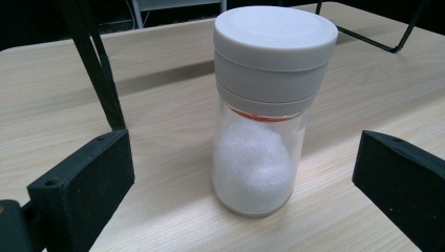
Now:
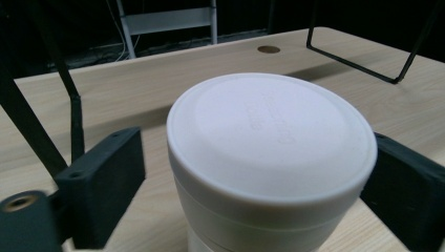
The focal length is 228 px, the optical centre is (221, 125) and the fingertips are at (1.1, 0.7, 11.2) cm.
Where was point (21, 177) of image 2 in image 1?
[71, 115]
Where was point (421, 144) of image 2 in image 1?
[408, 100]
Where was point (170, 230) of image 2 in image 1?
[193, 152]
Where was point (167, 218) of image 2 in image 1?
[190, 145]
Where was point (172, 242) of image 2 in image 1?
[196, 159]
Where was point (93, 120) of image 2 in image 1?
[122, 75]
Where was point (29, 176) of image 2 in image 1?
[76, 115]
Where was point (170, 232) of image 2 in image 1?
[193, 153]
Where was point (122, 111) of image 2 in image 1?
[146, 69]
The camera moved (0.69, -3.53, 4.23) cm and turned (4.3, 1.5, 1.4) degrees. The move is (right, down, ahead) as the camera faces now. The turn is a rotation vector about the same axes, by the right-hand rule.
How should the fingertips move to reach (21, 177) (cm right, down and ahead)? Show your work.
Match in image 1: (71, 115)
Lens distortion: small
Without the rotation = (71, 115) rotated by (-4.3, -1.5, -1.4) degrees = (62, 136)
Disparity in x = 62 − 21 = 41 px
Pixels from centre = 62 − 221 = -159 px
Depth = (focal length × move right − pixels from centre × move ahead) ÷ disparity = (228 × 0.69 − (-159) × 4.23) ÷ 41 = (157.32 − (-672.57)) ÷ 41 = 829.89 ÷ 41 = 20.2 cm
Right of the camera ≈ -17.9 cm
Down from the camera ≈ 4.7 cm
Offset = (right, down, depth) − fingertips = (-17.9, 4.7, 20.2) − (1.1, 0.7, 11.2) = (-19.0, 4.0, 9.0) cm
Would closing now pinch that exact spot? no
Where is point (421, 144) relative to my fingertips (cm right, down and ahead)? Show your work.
Match in image 1: (408, 100)
Lens distortion: small
Without the rotation = (408, 100) rotated by (-4.3, -1.5, -1.4) degrees = (397, 113)
Disparity in y = 113 − 144 = -31 px
Pixels from centre = 113 − 125 = -12 px
Depth = (focal length × move down − pixels from centre × move ahead) ÷ disparity = (228 × (-3.53) − (-12) × 4.23) ÷ (-31) = (-804.84 − (-50.76)) ÷ (-31) = -754.08 ÷ (-31) = 24.3 cm
Right of the camera ≈ 21.6 cm
Down from the camera ≈ 2.0 cm
Offset = (right, down, depth) − fingertips = (21.6, 2.0, 24.3) − (1.1, 0.7, 11.2) = (20.5, 1.3, 13.1) cm
Would closing now pinch that exact spot? no
